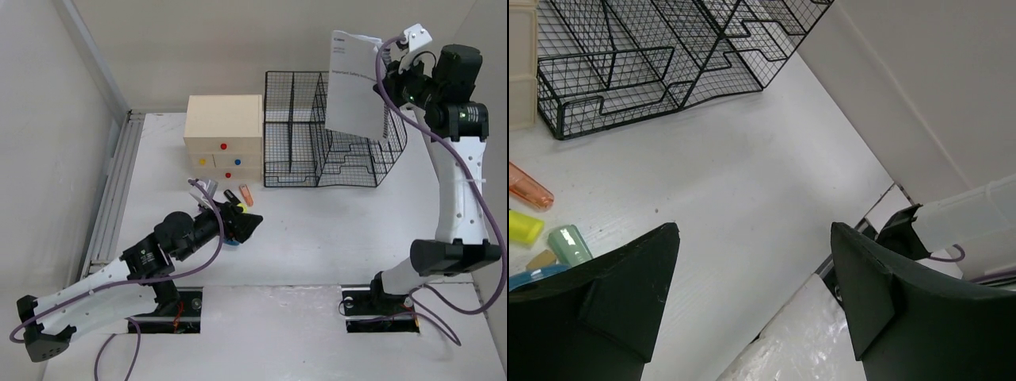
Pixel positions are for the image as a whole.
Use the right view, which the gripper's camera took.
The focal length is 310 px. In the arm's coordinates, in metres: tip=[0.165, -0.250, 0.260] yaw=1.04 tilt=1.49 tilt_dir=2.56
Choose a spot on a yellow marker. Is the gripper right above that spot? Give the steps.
Yellow marker: pixel (523, 228)
Going straight down, the gripper lands at: (634, 320)
Error right in the image ≈ -0.124 m
Error up in the image ≈ 0.070 m
Image right, in the arm's axes = (cos(yaw), sin(yaw)) = (cos(1.04), sin(1.04)) = (0.506, 0.862)
Image up, in the arm's axes = (-sin(yaw), cos(yaw)) = (-0.862, 0.506)
Move = error right × image right + error up × image up = -0.124 × (0.506, 0.862) + 0.070 × (-0.862, 0.506) = (-0.123, -0.071) m
Goal = tip + move = (0.165, -0.250) + (-0.123, -0.071) = (0.042, -0.321) m
Length of the move = √((-0.123)² + (-0.071)²) = 0.142 m
Lined up (within 0.02 m)? 0.142 ≥ 0.02, so no
